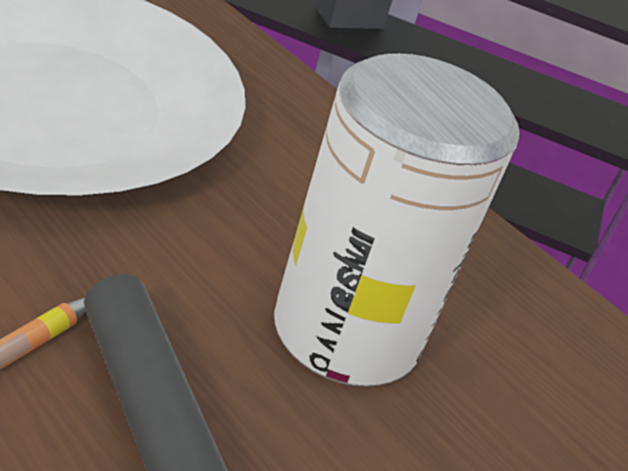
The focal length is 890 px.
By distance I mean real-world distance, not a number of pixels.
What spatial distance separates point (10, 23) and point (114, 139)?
11.3cm

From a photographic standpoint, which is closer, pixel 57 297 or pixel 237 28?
pixel 57 297

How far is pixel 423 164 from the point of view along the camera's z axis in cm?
29.1

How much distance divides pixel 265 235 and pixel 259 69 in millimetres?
156

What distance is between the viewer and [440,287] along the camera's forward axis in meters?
0.34

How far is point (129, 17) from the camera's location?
521 mm

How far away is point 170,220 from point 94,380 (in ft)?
0.34

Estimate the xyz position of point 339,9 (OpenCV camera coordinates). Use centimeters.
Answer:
(3.9, -35.1, 138.2)

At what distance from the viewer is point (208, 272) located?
0.40 metres

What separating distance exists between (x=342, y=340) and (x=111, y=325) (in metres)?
0.09

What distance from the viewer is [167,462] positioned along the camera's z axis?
0.29 meters

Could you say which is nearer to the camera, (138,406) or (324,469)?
(138,406)

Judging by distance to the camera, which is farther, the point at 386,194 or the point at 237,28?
the point at 237,28

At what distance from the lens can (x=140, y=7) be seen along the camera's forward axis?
1.720 feet

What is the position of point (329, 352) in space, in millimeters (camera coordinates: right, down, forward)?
(6, 46, 352)

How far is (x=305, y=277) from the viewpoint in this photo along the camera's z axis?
1.129 feet

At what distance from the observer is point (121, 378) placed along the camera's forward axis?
0.32 meters
